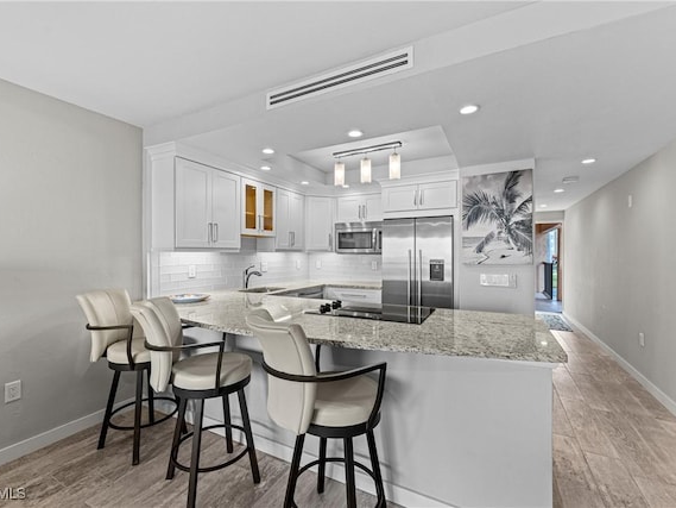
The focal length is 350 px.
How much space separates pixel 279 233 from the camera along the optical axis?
14.3 feet

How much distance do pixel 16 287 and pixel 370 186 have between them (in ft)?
12.3

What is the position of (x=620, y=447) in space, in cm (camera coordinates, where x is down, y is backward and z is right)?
(135, -250, 197)

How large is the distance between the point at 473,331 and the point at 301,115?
1.74 metres

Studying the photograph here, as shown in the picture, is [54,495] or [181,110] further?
[181,110]

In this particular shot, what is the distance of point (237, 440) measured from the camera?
245 centimetres

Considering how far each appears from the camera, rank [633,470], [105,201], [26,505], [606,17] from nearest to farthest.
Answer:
[606,17]
[26,505]
[633,470]
[105,201]

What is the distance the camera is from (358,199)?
15.9 feet

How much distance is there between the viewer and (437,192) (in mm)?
3892

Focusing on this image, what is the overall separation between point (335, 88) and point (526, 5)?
100 cm

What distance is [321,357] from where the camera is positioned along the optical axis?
6.75 feet

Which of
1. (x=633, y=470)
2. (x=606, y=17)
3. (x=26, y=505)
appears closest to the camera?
(x=606, y=17)

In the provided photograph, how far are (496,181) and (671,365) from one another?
7.15ft

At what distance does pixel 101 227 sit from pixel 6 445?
1597 millimetres

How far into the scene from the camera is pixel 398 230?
4.13m

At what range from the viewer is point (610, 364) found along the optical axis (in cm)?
437

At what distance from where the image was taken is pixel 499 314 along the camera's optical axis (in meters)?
2.28

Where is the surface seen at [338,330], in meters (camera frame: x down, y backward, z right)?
(0.40, -1.82, 0.00)

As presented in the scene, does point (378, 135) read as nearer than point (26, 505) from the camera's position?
No

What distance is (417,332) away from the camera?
5.75 ft

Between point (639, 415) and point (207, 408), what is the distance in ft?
11.7

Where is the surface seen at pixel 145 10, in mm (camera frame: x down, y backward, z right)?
(-1176, -1629, -930)
